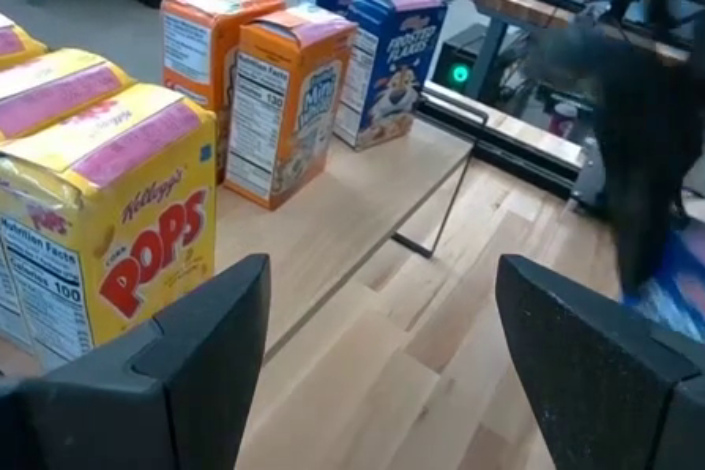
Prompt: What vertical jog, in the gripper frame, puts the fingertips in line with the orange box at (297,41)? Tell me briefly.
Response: The gripper should go 36 millimeters up.

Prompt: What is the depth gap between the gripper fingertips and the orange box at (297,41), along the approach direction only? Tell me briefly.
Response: 197 millimeters.

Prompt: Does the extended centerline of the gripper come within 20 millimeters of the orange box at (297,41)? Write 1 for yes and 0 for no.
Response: 0

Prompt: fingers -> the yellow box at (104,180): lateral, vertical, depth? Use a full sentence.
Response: Shift 88 millimeters to the left, 2 millimeters up and 59 millimeters forward.

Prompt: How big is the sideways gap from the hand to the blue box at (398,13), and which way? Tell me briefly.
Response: Should be 28 millimeters to the right.

